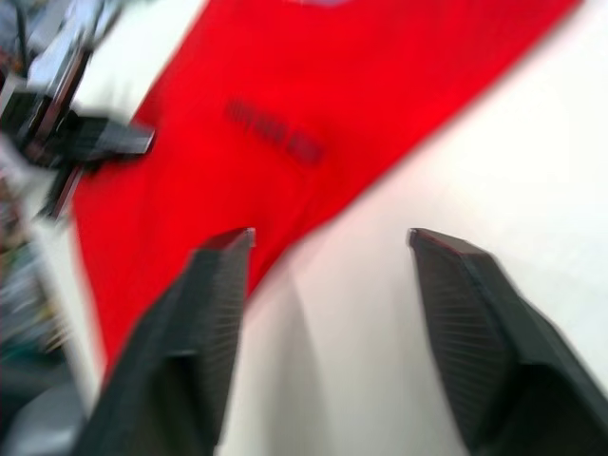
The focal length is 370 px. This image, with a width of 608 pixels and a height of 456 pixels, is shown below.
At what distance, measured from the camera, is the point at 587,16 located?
11.6 centimetres

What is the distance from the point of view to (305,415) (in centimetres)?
11.0

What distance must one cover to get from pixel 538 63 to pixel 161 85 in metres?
0.230

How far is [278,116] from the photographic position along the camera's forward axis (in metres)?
0.163

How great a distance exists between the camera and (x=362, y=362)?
0.105 m

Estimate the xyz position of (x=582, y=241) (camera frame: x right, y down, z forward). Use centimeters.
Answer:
(6.7, 0.4, 8.9)

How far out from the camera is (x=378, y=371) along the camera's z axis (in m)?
0.100

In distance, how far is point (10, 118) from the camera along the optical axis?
21.0 centimetres

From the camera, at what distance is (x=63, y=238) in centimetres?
25.8

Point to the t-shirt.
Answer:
[313,105]

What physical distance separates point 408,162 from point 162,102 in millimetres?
188

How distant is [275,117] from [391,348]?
0.109 metres

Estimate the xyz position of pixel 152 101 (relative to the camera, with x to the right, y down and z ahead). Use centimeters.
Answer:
(-10.6, -8.7, 25.8)

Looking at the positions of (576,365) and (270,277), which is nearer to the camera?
(576,365)

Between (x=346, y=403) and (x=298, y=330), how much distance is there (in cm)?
2.9

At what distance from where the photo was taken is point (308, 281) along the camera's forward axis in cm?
13.0

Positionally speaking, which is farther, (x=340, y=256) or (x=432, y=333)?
(x=340, y=256)

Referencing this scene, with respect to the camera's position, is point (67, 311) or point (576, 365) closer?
point (576, 365)
